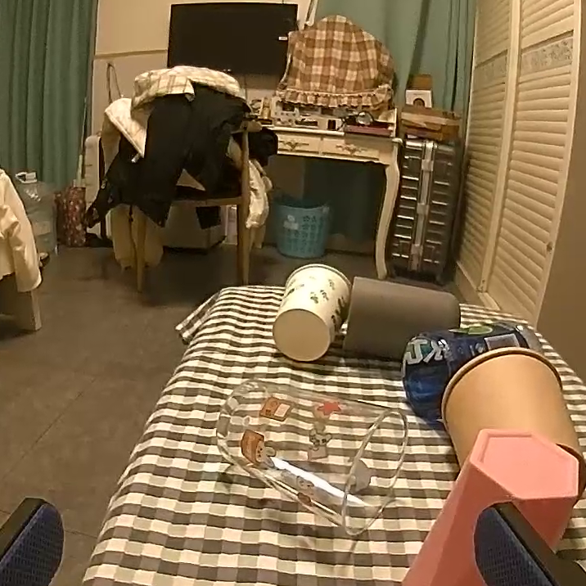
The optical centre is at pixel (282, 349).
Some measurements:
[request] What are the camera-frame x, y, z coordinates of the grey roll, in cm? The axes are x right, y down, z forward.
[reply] (10.7, -4.2, 43.4)
